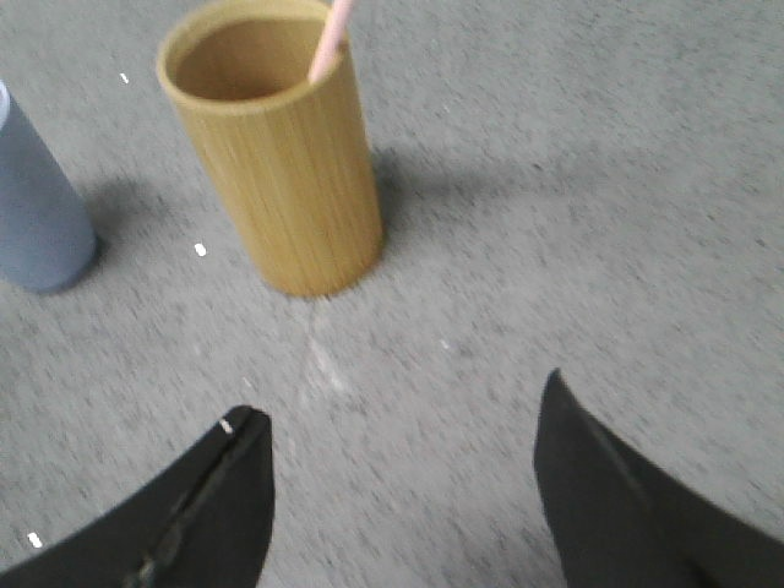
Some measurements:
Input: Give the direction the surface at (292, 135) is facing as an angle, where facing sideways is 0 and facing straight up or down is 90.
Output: 1 degree
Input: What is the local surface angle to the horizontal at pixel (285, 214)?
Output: 90 degrees
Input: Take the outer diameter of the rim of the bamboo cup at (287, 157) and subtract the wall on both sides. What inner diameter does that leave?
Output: 75 mm
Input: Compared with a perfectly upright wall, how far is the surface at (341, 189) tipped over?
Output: 1 degree
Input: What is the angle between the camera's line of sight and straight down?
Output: 34 degrees
